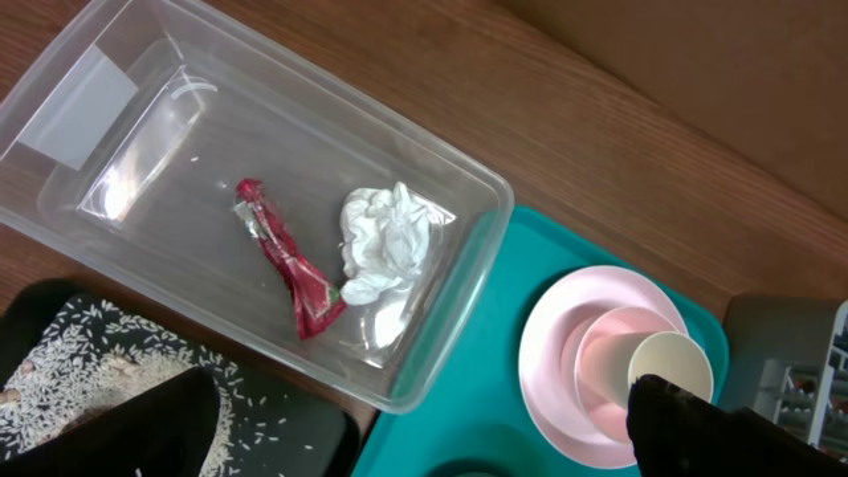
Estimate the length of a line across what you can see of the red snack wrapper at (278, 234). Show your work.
True span ≈ 13.3 cm
Edges: (250, 179), (326, 328)
Span in the image = √((326 - 250)² + (328 - 179)²) = 167 px
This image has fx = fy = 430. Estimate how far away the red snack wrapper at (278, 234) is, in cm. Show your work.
Distance = focal length × true span / span in the image = 430 × 13.3 / 167 = 34.2 cm
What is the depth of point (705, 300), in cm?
46.4
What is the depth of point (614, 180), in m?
0.462
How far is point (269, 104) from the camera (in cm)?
39.0
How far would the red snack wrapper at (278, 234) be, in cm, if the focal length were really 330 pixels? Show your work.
Distance = focal length × true span / span in the image = 330 × 13.3 / 167 = 26.3 cm
